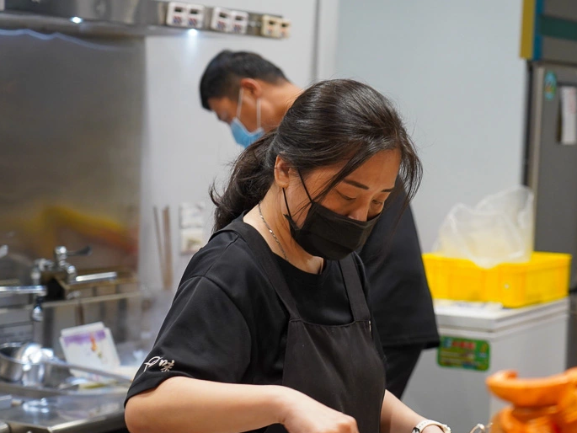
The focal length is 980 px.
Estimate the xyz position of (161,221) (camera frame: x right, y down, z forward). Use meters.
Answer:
(-0.48, 0.02, 3.71)

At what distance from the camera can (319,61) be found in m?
4.41

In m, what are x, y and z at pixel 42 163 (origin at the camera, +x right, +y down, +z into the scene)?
(-0.79, -0.17, 3.20)

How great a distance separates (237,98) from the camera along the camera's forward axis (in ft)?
9.95

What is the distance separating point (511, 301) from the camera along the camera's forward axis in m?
3.53

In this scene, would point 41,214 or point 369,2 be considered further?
point 369,2

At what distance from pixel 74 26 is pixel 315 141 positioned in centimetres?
184

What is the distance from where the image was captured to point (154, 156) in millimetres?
3650

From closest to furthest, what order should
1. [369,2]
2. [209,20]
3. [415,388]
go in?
[209,20] < [415,388] < [369,2]

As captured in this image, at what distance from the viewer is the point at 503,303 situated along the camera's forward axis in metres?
3.55

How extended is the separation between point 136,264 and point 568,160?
198cm

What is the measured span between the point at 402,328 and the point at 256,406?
1.41m

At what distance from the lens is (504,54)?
154 inches

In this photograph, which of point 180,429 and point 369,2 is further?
point 369,2

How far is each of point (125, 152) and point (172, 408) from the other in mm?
2310

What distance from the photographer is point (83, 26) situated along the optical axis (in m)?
3.05

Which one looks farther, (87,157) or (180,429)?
(87,157)

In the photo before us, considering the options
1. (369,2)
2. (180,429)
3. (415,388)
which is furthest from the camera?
(369,2)

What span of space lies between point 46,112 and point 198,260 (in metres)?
1.89

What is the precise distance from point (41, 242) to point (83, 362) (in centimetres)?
42

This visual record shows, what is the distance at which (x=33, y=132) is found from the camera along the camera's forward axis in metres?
3.16

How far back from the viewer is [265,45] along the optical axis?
13.1 ft

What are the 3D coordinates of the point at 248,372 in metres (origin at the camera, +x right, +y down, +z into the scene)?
(-0.06, 0.23, 1.46)
